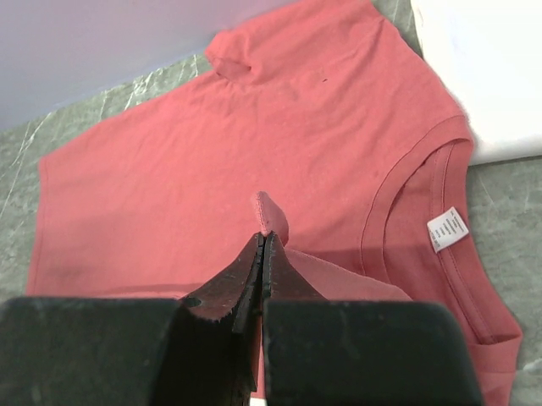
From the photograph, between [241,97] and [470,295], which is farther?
[241,97]

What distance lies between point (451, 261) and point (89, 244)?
1.570ft

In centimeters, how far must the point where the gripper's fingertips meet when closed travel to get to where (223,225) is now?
24.9

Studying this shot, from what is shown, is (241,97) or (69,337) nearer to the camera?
(69,337)

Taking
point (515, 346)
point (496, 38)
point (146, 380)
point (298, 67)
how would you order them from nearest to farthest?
point (146, 380) < point (515, 346) < point (496, 38) < point (298, 67)

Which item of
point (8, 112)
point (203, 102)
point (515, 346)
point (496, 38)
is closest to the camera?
point (515, 346)

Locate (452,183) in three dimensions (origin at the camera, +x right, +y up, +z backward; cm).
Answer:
(14.9, 1.5, -28.2)

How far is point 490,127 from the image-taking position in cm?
27.0

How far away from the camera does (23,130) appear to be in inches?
26.06

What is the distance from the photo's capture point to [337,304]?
1.34 inches

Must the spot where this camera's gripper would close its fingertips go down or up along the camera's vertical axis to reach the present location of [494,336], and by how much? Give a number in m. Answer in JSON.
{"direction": "down", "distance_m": 0.086}

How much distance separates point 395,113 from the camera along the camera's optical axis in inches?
12.68

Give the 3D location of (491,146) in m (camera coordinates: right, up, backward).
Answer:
(0.174, 0.044, -0.269)

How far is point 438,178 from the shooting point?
0.950 ft

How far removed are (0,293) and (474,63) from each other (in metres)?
0.763

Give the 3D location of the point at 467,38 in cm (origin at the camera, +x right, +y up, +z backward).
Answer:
(17.0, 14.6, -29.4)

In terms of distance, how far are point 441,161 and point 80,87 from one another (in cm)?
57.6

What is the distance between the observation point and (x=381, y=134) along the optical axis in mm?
326

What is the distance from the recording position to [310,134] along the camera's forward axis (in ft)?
1.197

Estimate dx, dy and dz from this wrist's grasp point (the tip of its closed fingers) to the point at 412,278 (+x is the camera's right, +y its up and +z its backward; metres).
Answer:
(0.123, -0.049, -0.140)

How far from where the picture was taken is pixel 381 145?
0.323 meters

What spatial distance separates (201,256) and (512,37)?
0.371 meters

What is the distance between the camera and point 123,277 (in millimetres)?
447

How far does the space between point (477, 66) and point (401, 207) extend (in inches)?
5.43

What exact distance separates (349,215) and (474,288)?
0.399 feet

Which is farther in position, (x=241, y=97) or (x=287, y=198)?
(x=241, y=97)

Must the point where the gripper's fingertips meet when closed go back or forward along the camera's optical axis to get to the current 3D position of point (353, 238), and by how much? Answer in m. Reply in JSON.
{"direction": "forward", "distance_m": 0.171}
